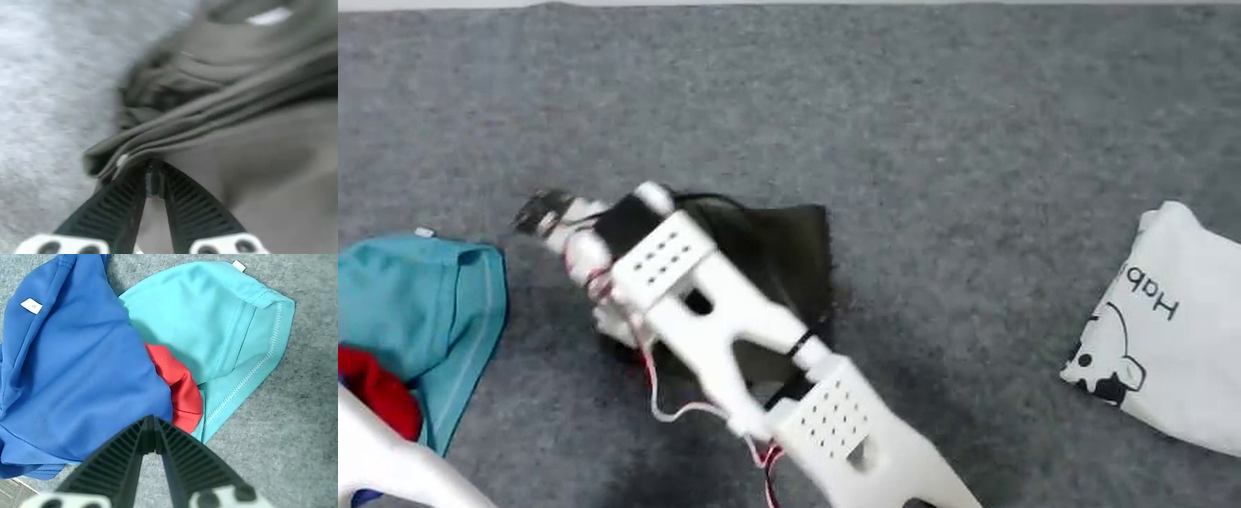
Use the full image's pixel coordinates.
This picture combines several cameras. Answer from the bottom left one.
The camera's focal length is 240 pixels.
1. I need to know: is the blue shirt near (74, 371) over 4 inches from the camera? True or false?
true
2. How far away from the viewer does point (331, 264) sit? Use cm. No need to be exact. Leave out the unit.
22
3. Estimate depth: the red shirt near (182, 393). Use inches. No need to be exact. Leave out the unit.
8
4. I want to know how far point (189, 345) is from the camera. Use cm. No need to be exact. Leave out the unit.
22
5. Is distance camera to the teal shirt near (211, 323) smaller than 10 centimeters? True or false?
false
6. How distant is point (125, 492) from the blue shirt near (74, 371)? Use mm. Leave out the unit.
137
